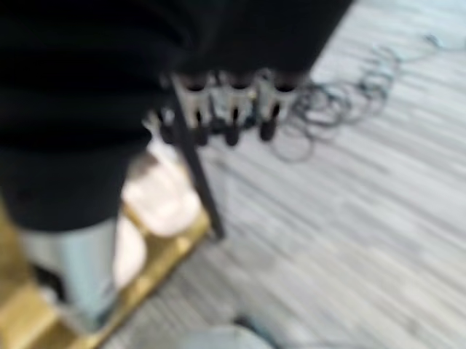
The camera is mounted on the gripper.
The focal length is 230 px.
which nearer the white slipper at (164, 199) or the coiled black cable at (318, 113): The white slipper.
